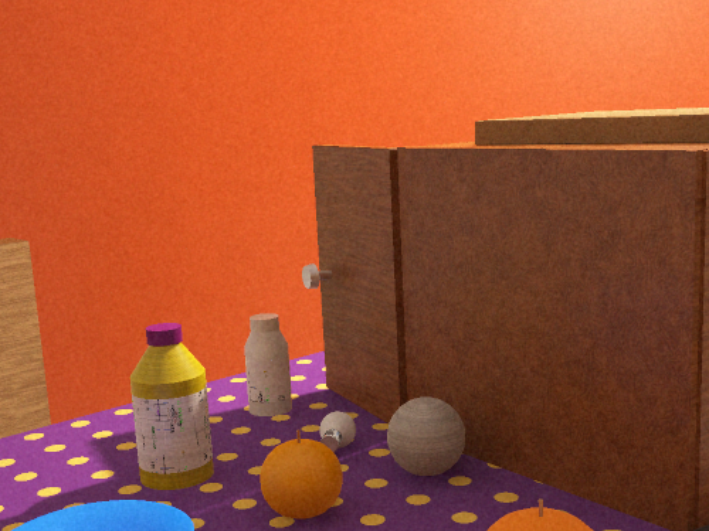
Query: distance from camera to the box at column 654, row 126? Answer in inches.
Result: 28.4 inches
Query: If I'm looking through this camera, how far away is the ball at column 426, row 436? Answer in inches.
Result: 30.0 inches
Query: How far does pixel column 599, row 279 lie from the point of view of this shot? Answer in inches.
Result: 27.2 inches
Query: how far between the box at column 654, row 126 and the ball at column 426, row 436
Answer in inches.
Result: 12.0 inches
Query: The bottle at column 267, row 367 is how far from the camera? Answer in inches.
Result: 37.9 inches
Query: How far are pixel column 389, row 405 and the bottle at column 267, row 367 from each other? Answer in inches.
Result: 5.4 inches
